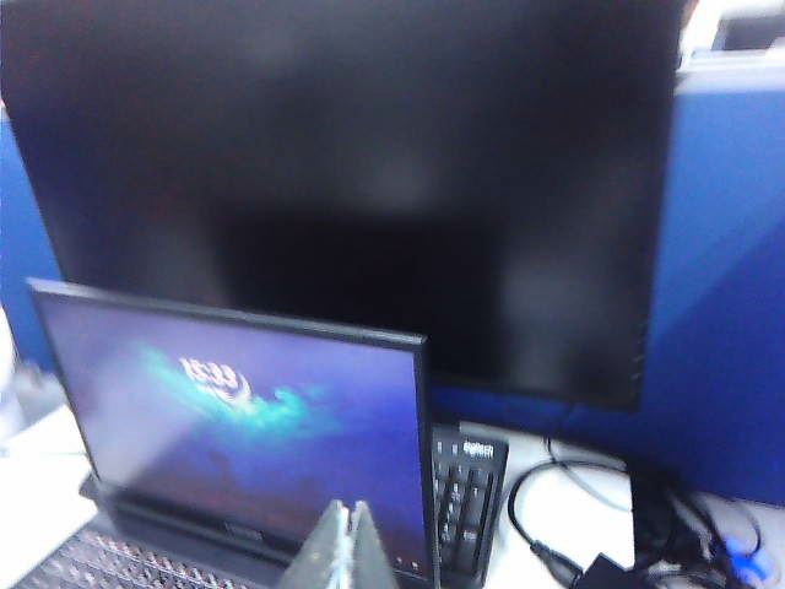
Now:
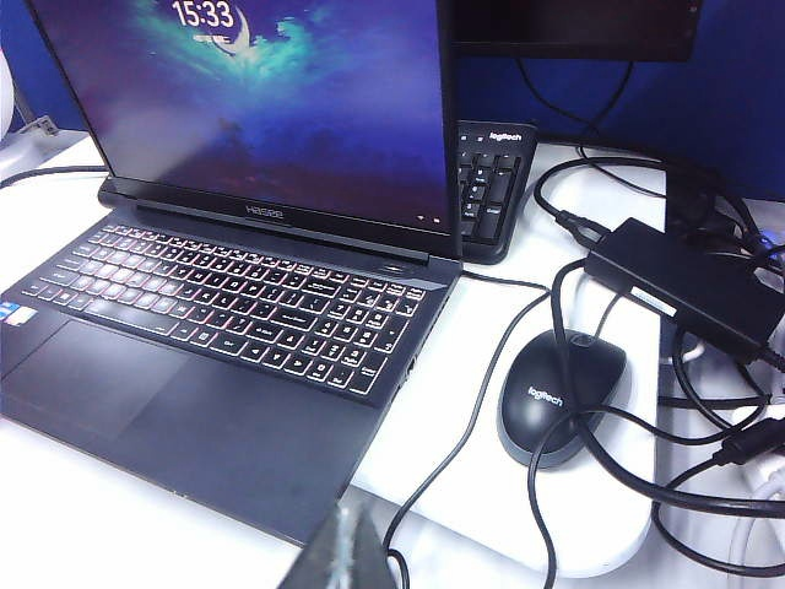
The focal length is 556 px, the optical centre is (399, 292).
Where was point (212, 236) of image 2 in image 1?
[189, 554]
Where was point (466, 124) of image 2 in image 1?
[439, 431]
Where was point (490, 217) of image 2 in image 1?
[466, 544]
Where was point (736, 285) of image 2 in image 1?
out of view
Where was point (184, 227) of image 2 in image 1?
[161, 540]
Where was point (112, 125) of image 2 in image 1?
[105, 439]
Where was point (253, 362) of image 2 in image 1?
out of view
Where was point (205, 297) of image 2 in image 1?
out of view
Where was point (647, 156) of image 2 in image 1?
[610, 455]
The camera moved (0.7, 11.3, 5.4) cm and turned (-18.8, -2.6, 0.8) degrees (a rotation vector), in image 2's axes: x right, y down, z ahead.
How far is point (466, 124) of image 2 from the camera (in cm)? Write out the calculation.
Same point in image 1: (439, 431)
Lens distortion: small
Corrected for the turn = (439, 431) rotated by (18.8, 2.6, -0.8) degrees = (464, 245)
Disparity in y = 245 − 124 = 121 px
Pixels from centre = 245 − 292 = -47 px
Depth = (focal length × move down − pixels from centre × move ahead) ÷ disparity = (556 × 11.3 − (-47) × 5.4) ÷ 121 = (6282.8 − (-253.8)) ÷ 121 = 6536.6 ÷ 121 = 54.0 cm
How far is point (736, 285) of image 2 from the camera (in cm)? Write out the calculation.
Same point in image 1: out of view, so can't triangulate
Depth by eye ≈ 40.3 cm
